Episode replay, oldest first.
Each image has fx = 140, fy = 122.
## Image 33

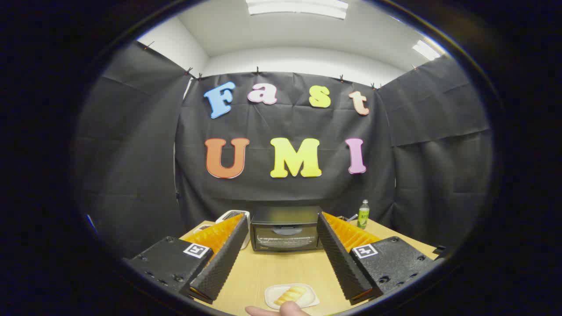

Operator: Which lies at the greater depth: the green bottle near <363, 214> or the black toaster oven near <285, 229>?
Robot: The green bottle.
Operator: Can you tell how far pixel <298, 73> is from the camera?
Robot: Approximately 41.2 inches.
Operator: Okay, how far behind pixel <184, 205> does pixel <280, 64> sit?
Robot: Approximately 11.4 inches.
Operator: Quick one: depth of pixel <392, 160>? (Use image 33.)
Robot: Approximately 38.2 inches.
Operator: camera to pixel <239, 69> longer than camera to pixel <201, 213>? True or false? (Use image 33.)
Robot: True.
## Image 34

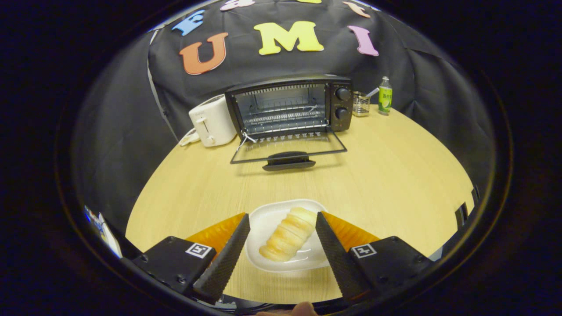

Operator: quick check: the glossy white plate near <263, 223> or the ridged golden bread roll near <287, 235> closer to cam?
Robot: The ridged golden bread roll.
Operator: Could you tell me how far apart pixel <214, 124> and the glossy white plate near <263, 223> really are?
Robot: Approximately 13.5 inches.
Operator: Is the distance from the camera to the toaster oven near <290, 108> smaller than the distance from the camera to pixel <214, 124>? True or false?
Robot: False.
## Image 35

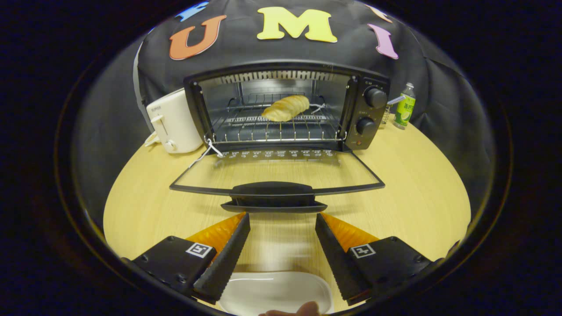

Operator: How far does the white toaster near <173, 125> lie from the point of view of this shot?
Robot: Approximately 8.2 inches.
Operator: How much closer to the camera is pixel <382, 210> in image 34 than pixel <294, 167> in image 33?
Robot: 29.1 inches.
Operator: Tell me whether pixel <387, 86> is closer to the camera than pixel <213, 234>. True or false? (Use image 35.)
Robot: False.
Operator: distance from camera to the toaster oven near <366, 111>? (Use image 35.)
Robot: Approximately 7.7 inches.
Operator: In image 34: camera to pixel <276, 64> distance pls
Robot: Approximately 21.7 inches.
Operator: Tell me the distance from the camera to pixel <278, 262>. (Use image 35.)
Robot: Approximately 4.7 inches.
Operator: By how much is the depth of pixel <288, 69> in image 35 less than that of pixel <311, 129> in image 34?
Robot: 9.5 inches.
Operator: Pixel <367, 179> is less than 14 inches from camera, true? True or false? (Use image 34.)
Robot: True.
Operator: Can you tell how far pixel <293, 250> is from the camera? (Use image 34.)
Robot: Approximately 5.8 inches.
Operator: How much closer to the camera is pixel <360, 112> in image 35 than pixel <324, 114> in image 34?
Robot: 6.8 inches.
